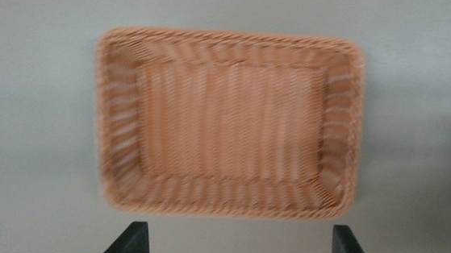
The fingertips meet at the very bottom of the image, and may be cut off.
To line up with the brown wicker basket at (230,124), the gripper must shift left.
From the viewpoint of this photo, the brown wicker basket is 18.4 inches away.
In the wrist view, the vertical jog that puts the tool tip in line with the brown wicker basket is 1.3 inches up.
